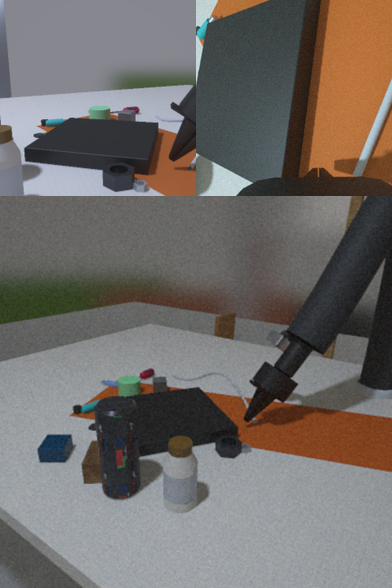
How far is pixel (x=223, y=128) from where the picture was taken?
22.1 cm.
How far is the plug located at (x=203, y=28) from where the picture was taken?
32.1 cm.
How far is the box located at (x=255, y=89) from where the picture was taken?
19.2 cm.
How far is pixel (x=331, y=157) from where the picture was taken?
15.1 cm.
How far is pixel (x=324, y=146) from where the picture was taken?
15.7 cm.
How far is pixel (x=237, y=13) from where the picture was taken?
23.9 cm.
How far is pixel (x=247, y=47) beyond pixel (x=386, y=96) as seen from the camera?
9.0 cm.
